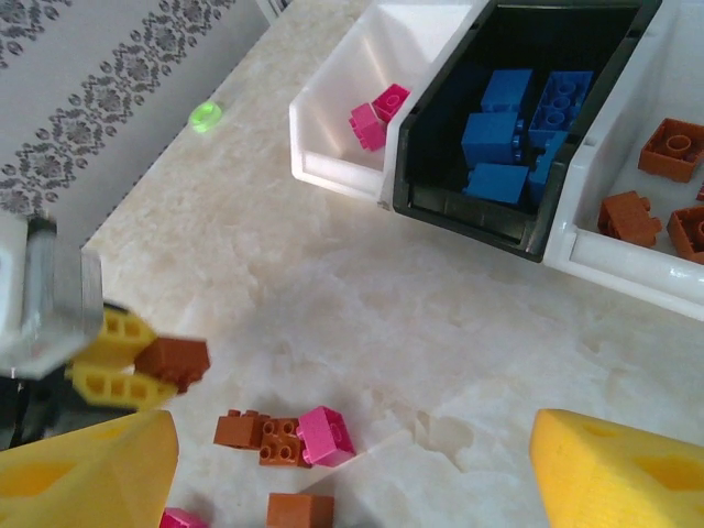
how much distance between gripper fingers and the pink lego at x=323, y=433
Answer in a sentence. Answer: Distance from the claw tips to the pink lego at x=323, y=433 is estimated at 19.9 centimetres.
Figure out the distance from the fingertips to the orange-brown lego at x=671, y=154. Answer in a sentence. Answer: Distance from the claw tips to the orange-brown lego at x=671, y=154 is estimated at 30.4 centimetres.
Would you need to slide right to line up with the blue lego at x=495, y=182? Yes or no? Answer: yes
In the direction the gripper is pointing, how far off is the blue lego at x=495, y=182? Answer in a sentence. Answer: Projected onto the approach axis, the distance from the fingertips to the blue lego at x=495, y=182 comes to 23.9 centimetres.
